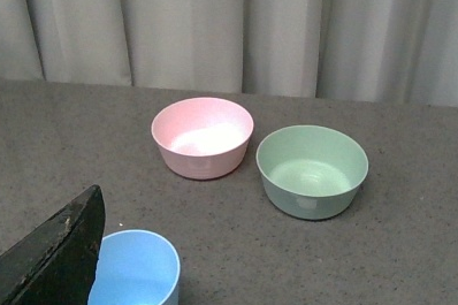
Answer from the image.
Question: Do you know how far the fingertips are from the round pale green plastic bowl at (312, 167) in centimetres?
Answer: 44 cm

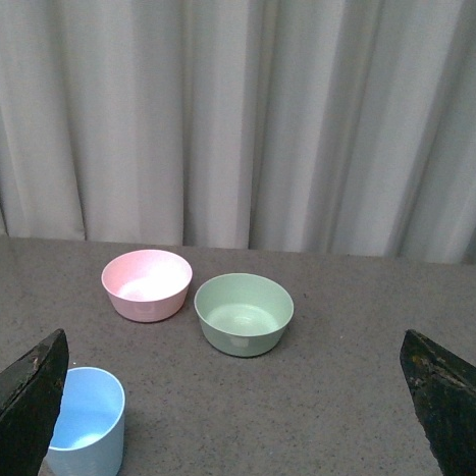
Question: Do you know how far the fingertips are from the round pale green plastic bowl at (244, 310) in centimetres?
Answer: 44 cm

